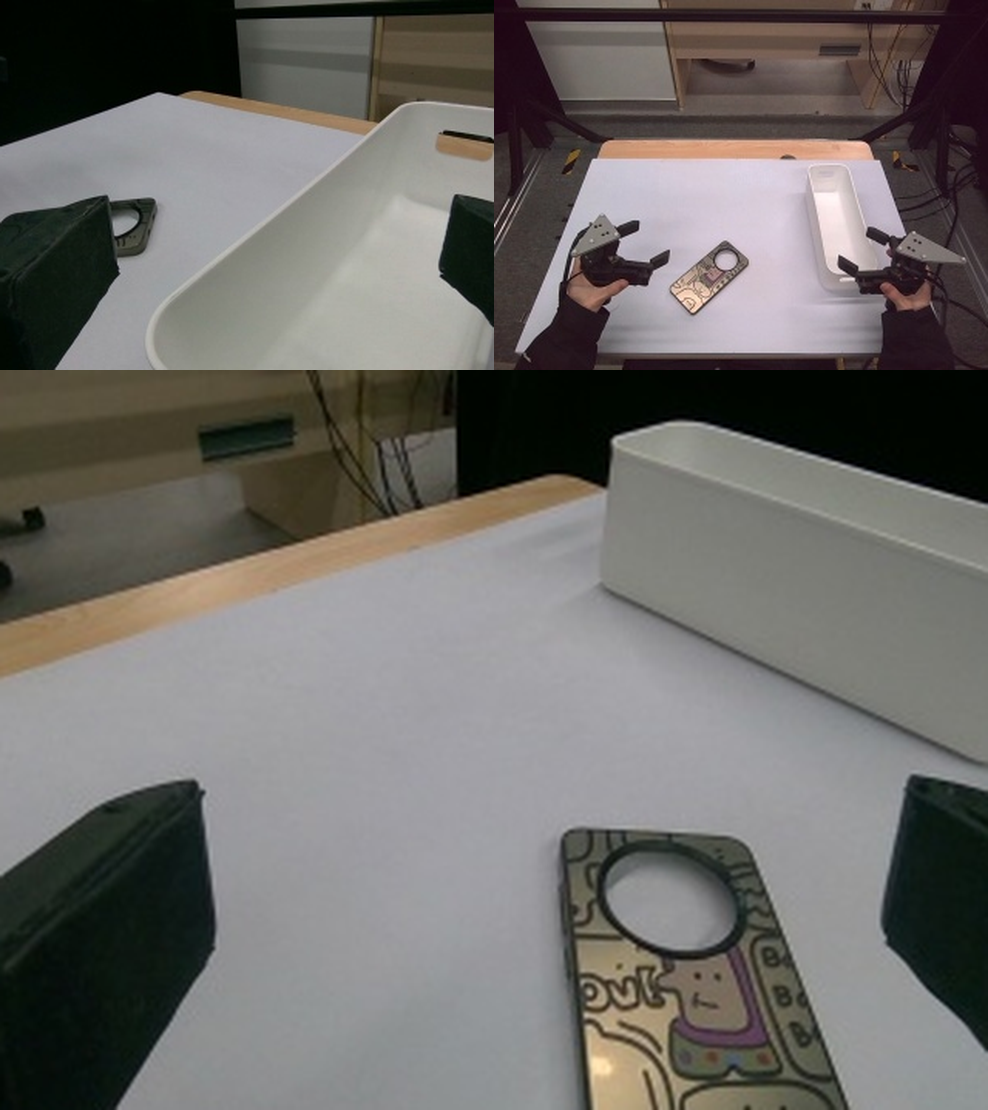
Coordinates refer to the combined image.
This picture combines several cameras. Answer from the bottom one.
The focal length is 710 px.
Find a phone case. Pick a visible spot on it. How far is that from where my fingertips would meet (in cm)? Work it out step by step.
Where the fingertips would meet: pixel (533, 809), depth ≈ 11.4 cm
Phone case: pixel (696, 1009), depth ≈ 22.9 cm
Forward = object depth - fingertip depth = 22.9 - 11.4 = 11.5 cm
Right of the fingertips ≈ 6.3 cm
Down from the fingertips ≈ 7.3 cm
Distance = √(forward² + right² + down²) = √(11.5² + 6.3² + 7.3²) = 15.0 cm
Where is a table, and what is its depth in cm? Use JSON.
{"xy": [373, 743], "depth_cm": 34.2}
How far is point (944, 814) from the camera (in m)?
0.078
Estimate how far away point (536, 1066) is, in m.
0.223
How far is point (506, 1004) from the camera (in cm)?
23.9
